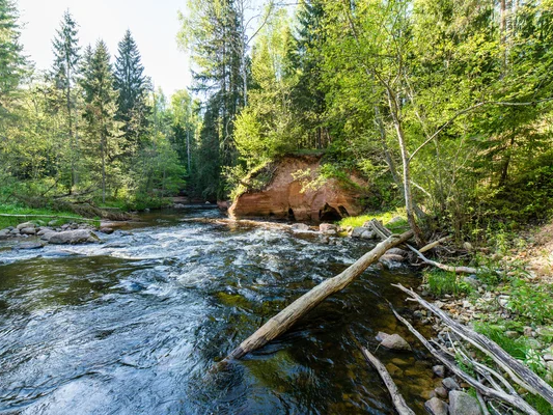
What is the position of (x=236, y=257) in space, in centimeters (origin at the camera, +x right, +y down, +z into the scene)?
(-132, 160, 792)

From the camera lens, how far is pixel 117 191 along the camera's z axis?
2210 cm

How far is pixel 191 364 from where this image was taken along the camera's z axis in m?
3.15

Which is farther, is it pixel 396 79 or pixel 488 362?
pixel 396 79

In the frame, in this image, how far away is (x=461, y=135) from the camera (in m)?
6.78

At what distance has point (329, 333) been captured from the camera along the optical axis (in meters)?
3.90

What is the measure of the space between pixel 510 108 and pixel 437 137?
4.98 ft

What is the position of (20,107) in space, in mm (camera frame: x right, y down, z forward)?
(-20962, -8175, 19418)

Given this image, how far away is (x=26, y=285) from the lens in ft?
17.2

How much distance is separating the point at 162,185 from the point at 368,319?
2778cm

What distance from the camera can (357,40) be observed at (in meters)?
6.06

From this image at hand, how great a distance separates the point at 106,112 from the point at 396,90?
72.7 ft

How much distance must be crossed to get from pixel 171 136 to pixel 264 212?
26142mm

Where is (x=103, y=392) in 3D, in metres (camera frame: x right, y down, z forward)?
(-1.91, 2.03, 2.66)

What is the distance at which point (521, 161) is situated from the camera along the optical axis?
6.87m

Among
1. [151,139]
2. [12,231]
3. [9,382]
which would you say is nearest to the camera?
[9,382]

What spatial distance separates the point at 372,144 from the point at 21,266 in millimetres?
10923

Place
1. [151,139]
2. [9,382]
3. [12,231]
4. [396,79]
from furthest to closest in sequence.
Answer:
[151,139], [12,231], [396,79], [9,382]

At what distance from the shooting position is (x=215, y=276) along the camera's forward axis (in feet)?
20.7

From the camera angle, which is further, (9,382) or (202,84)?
(202,84)

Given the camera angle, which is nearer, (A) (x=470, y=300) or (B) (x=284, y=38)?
(A) (x=470, y=300)

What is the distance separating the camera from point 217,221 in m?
16.8

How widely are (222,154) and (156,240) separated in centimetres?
1454
